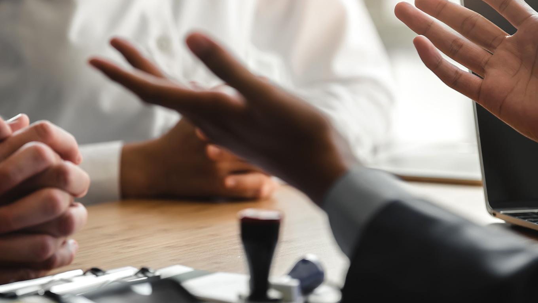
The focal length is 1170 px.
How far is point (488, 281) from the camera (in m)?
0.695
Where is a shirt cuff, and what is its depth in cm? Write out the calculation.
Location: (359, 202)
Edge pixels: (332, 234), (386, 172)
Size in pixels = √((386 − 332)² + (234 − 172)²) = 82 px
Physical size ≈ 5.4 cm
Depth = focal length × physical size ÷ size in pixels = 1170 × 5.4 ÷ 82 = 77.0 cm
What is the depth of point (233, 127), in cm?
77.6
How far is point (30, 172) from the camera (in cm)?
97.8
